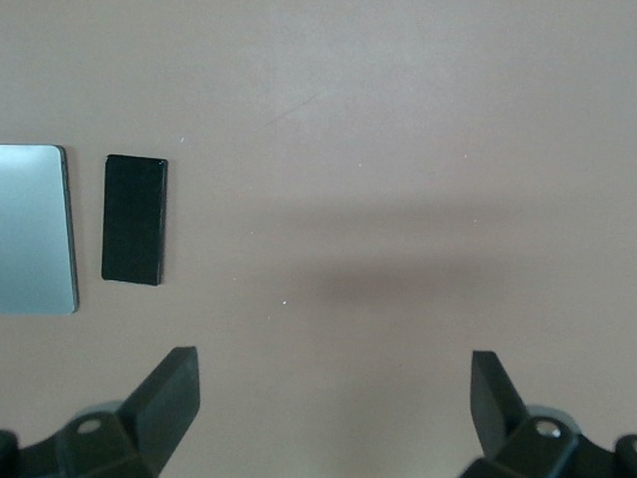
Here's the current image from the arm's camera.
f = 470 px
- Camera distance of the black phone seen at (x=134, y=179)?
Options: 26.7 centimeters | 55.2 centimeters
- 55.2 centimeters
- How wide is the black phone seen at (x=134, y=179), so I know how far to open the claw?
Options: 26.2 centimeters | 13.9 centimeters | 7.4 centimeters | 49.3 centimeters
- 7.4 centimeters
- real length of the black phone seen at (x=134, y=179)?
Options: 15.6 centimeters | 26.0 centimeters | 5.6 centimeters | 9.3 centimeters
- 15.6 centimeters
